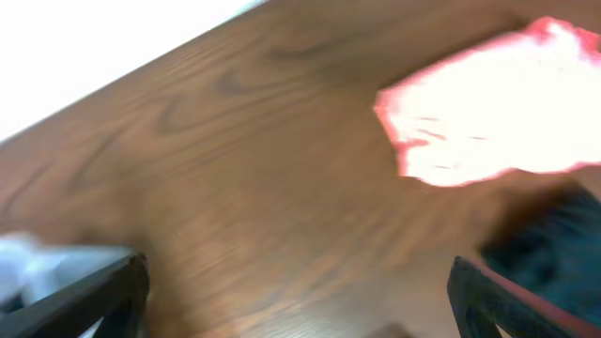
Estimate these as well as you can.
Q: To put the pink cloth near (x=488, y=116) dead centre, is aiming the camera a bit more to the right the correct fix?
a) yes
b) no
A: a
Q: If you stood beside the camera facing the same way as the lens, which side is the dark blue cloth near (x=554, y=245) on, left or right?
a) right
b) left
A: a
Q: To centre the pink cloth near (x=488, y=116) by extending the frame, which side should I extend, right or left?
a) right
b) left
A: a
